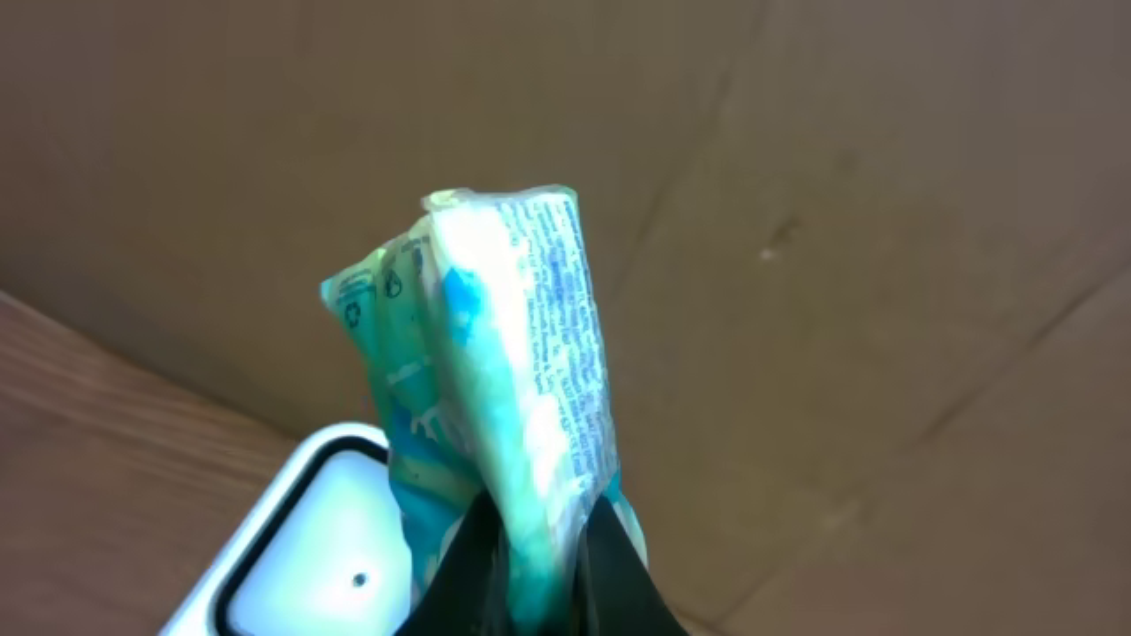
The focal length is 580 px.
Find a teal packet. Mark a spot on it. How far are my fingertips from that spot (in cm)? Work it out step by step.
Where the fingertips would meet: at (559, 526), depth ≈ 9.5 cm
Teal packet: at (465, 308), depth ≈ 7.5 cm
Ahead = object depth - fingertip depth = 7.5 - 9.5 = -2.0 cm
Right of the fingertips ≈ -1.2 cm
Down from the fingertips ≈ -3.6 cm
Straight-line distance = √(ahead² + right² + down²) = √((-2.0)² + (-1.2)² + (-3.6)²) = 4.3 cm
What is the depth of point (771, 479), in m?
0.28
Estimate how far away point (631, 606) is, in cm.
6.0
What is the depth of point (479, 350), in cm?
7.6
